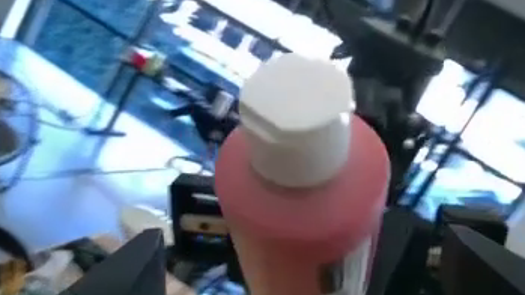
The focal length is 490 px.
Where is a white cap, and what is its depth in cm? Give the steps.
Location: (297, 100)
Opposite edges: (296, 54), (296, 187)
Size in the image = 187 - 54 = 133 px
Physical size ≈ 3.3 cm
Depth = focal length × physical size / size in the image = 490 × 3.3 / 133 = 12.2 cm
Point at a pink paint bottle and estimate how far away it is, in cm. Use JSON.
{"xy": [303, 158], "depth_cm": 11.6}
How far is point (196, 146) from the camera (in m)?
4.768
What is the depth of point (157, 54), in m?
4.598
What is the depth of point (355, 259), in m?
0.136
